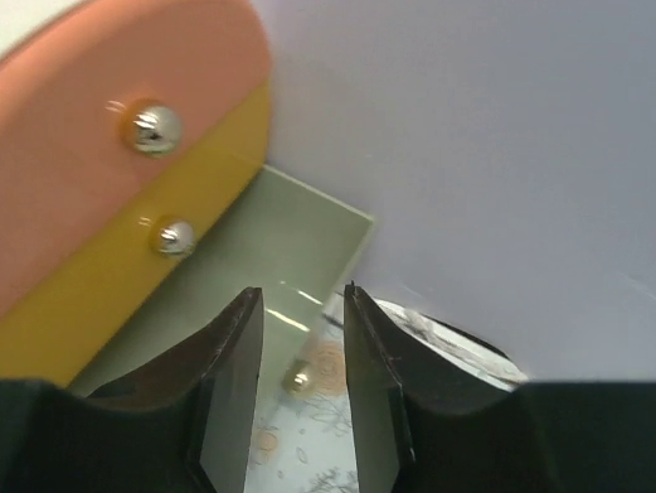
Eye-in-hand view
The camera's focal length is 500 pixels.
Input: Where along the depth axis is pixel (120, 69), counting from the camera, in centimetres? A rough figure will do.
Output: Maybe 17 centimetres.
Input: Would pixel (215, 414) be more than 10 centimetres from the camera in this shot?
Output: no
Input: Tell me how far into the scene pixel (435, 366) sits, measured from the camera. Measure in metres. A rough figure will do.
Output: I'd estimate 0.09 metres.
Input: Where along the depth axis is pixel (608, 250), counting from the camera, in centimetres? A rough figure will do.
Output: 25 centimetres, roughly.
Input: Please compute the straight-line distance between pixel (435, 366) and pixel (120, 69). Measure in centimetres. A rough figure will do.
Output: Around 15 centimetres, point to point.
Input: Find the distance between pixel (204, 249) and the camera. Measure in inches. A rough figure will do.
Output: It's 15 inches away.
